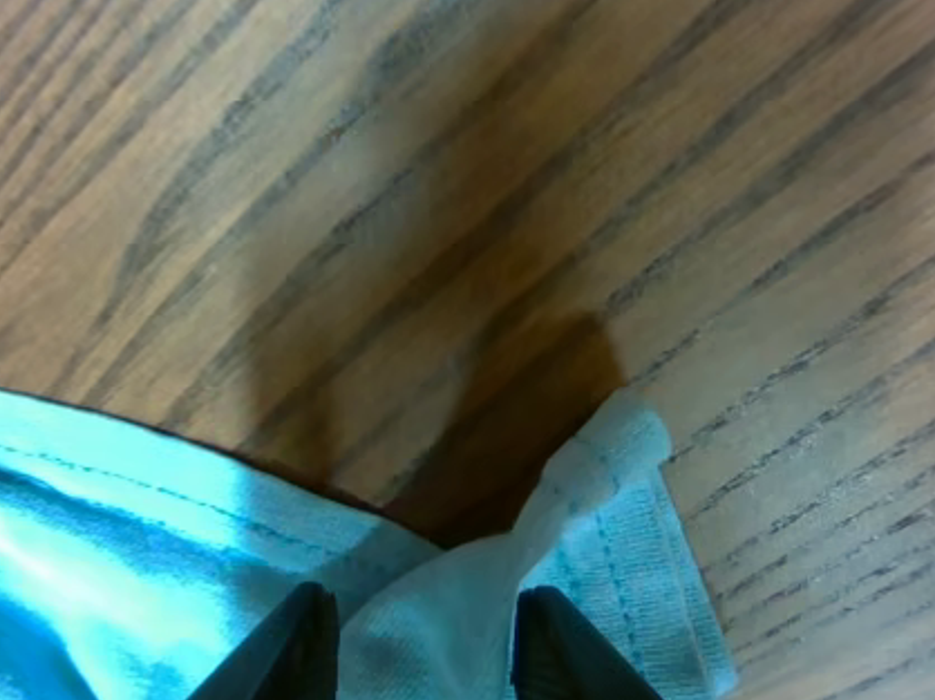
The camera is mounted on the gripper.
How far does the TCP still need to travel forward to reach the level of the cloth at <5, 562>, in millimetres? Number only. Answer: 19
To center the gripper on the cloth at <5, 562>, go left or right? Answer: left
